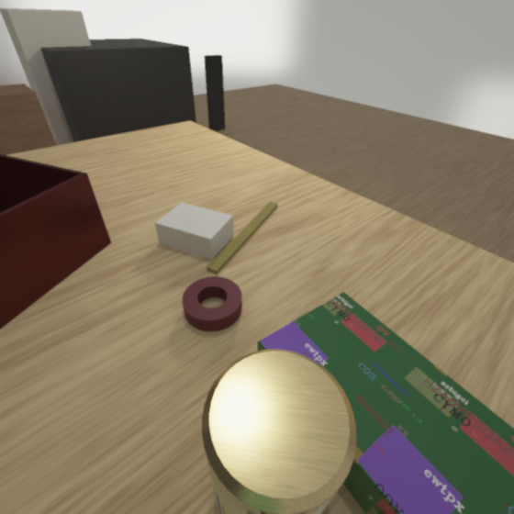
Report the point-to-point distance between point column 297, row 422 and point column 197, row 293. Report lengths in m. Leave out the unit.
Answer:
0.207
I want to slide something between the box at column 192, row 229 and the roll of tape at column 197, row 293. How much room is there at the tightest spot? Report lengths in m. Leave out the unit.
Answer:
0.052
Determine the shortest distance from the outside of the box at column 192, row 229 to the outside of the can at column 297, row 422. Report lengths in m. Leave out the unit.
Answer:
0.214
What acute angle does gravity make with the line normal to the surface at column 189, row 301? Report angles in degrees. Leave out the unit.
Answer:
0
